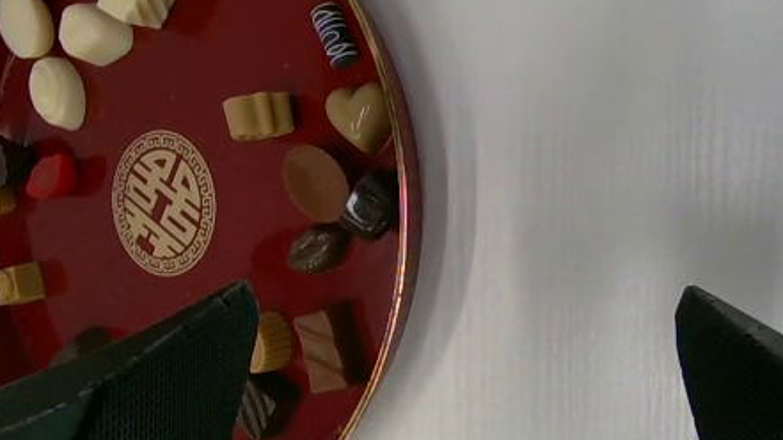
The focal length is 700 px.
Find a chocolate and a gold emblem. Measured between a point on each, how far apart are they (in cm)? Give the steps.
Chocolate: at (370, 213), depth ~ 25.7 cm
Gold emblem: at (164, 208), depth ~ 33.2 cm
Offset in the image plane ~ 11.0 cm
Depth offset = 33.2 - 25.7 = 7.5 cm
Straight-line distance = sqrt(offset in the image plane**2 + depth offset**2) = sqrt(11.0**2 + 7.5**2) = 13.3 cm
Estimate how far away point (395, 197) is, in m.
0.258
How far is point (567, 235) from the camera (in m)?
0.251
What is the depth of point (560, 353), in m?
0.255
